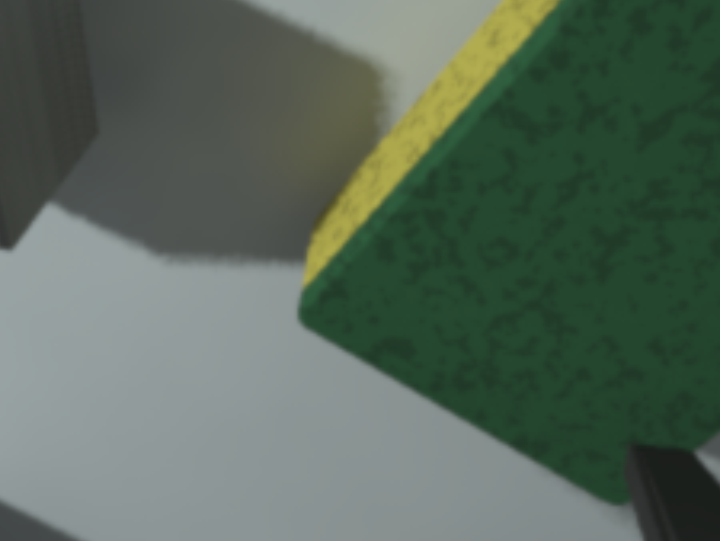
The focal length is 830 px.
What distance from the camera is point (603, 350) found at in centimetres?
13.7

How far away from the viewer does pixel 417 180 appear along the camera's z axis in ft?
0.395

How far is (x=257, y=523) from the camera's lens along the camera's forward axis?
0.693ft

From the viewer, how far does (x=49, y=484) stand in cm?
20.6

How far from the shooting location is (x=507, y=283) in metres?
0.130

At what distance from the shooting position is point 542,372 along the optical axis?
141 millimetres

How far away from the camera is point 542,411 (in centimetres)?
14.6

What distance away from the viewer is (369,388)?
18.4cm

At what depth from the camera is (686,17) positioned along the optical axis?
0.338ft
